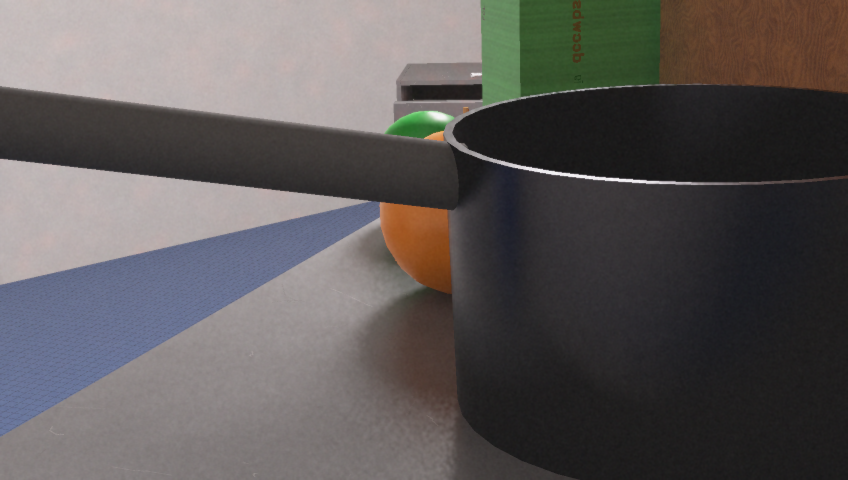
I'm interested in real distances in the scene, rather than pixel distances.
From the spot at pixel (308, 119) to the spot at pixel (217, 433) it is 367.7 centimeters.
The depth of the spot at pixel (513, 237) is 42.1 centimeters.
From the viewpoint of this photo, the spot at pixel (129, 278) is 360.7 centimeters away.
